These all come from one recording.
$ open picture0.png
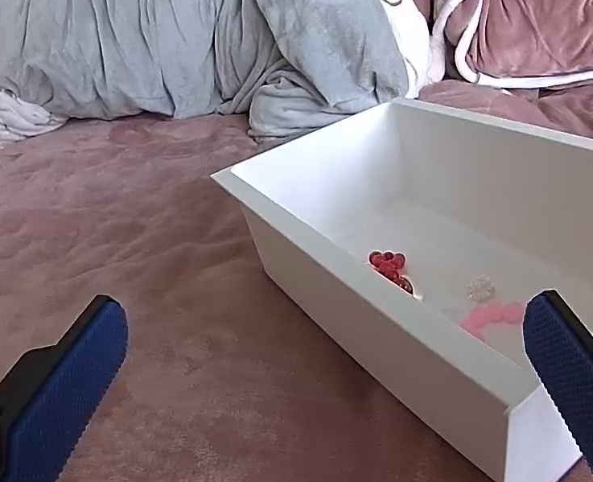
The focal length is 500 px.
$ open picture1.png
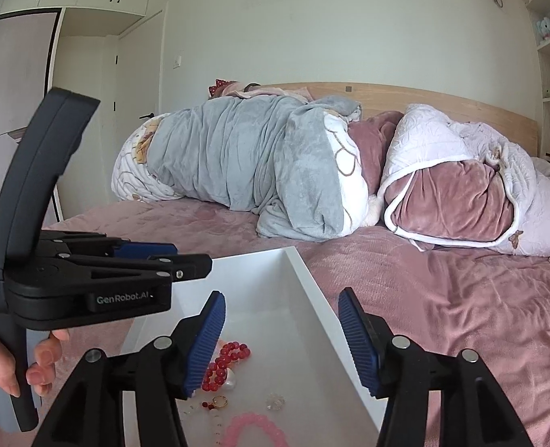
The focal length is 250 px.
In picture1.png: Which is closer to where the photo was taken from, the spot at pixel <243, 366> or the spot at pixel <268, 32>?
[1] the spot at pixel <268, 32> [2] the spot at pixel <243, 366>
[2] the spot at pixel <243, 366>
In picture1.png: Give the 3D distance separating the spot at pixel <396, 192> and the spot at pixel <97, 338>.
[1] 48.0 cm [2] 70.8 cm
[2] 70.8 cm
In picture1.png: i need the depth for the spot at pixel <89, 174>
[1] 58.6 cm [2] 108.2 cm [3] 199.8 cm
[3] 199.8 cm
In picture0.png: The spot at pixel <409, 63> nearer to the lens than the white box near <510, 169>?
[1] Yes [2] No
[2] No
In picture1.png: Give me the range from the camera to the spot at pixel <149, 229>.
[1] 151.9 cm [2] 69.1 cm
[2] 69.1 cm
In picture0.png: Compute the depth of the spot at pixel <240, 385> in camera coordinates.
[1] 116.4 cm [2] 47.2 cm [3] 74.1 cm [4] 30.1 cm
[4] 30.1 cm
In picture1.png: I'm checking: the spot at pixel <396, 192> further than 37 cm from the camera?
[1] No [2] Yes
[2] Yes
